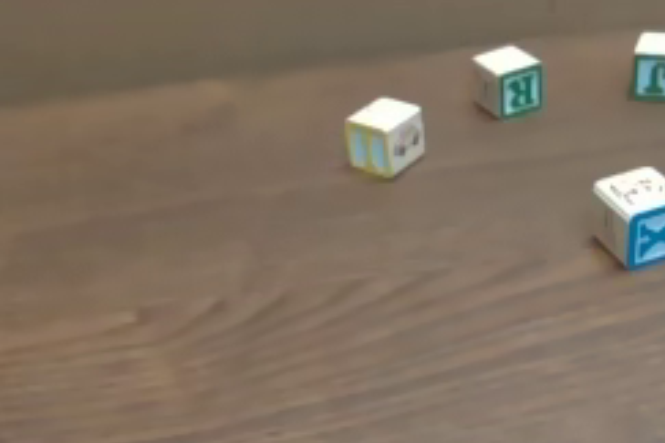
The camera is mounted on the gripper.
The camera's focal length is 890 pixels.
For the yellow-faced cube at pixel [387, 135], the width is 41 millimeters.
